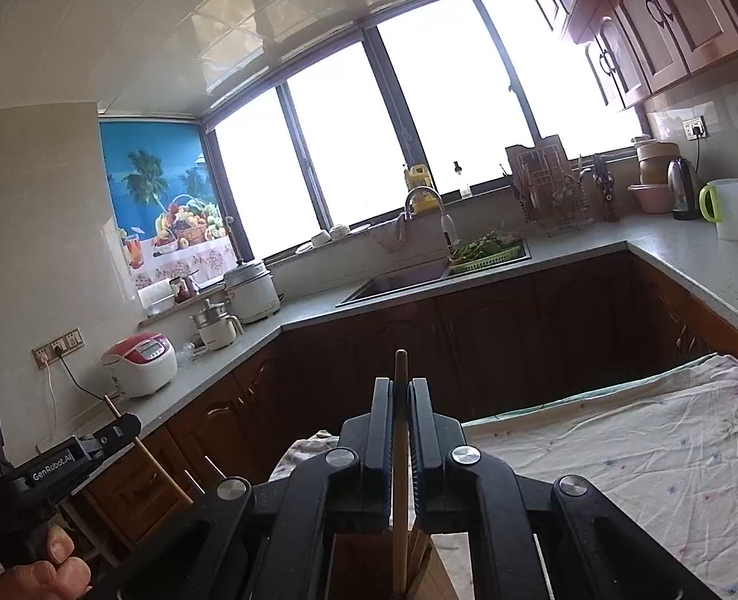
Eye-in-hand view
How far away from the viewer does the spot at 216,183 sit?
A) 7 feet
B) 28 feet
C) 14 feet
D) 56 feet
Answer:
A
Please report the distance between the lens and the spot at 404,296. Use feet. Round it.
Answer:
4 feet
How far away does the spot at 474,391 sit from the point where this was shot?
A) 1 foot
B) 4 feet
C) 2 feet
D) 8 feet
Answer:
B
Give me the range from the camera to the spot at 545,237.
A) 4 feet
B) 2 feet
C) 9 feet
Answer:
A
Depth reading at the spot at 597,72?
A) 4 feet
B) 2 feet
Answer:
A
Is the spot at 522,222 in front of the spot at 560,290, as seen from the camera?
A) No
B) Yes
Answer:
A
Can you estimate how far the spot at 216,183 is from the spot at 404,296?
A) 6 feet
B) 12 feet
Answer:
A
